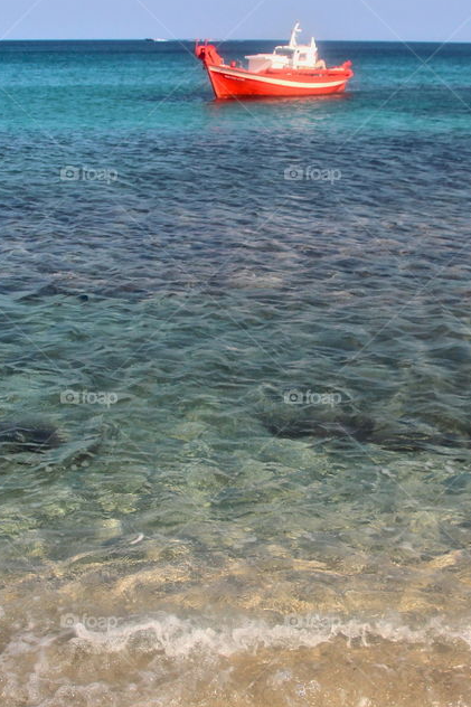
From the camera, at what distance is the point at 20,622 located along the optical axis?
6.42 m

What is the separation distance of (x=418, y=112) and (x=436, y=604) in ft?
157

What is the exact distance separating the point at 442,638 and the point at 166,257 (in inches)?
449

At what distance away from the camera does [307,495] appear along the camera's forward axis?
8.37 m

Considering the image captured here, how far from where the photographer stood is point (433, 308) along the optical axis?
13.6m

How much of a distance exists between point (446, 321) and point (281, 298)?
2.64 metres

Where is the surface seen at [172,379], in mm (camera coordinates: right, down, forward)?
(-772, 319, 10968)

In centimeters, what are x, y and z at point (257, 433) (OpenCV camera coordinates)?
(24, 86, 963)

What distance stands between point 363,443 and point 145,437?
2306mm

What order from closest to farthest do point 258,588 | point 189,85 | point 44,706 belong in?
point 44,706
point 258,588
point 189,85

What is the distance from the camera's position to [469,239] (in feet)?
60.3

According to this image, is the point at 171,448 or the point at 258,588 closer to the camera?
the point at 258,588

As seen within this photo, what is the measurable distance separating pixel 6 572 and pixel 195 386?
4171mm

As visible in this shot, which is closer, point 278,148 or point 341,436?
point 341,436

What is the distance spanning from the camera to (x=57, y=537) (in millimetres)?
7623

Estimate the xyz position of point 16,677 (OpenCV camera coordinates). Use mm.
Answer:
(-1431, 2110, 5843)

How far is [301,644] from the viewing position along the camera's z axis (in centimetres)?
621

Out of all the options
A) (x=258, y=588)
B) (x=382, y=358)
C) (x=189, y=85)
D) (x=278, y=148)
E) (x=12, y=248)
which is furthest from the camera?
(x=189, y=85)

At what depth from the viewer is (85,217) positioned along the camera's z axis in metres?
20.4

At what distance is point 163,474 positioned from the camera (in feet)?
28.7

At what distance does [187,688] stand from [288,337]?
7.05 metres

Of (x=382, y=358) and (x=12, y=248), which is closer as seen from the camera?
(x=382, y=358)

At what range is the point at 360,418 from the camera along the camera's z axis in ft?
32.7
